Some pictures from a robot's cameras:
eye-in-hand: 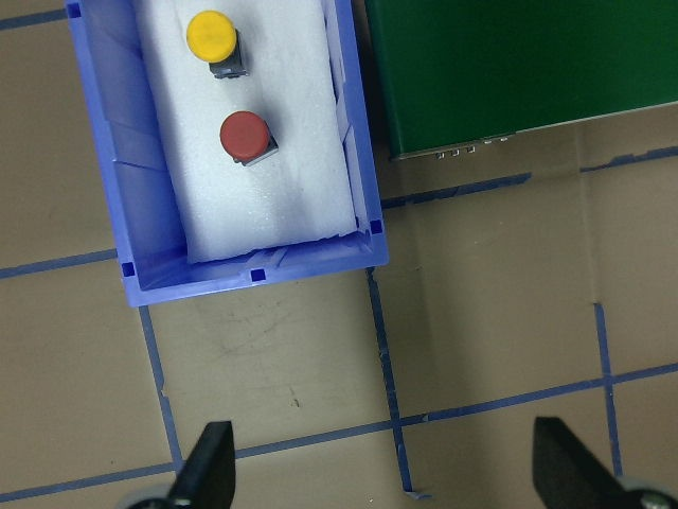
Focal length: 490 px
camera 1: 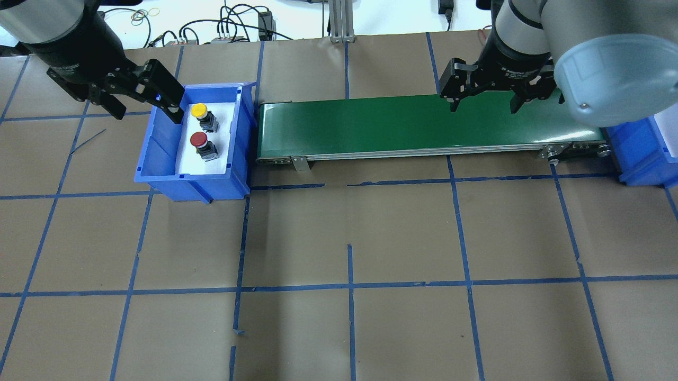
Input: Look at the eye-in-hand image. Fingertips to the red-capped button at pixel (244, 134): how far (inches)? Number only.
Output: 11.5
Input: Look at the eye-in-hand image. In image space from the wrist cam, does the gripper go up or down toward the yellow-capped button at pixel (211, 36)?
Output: up
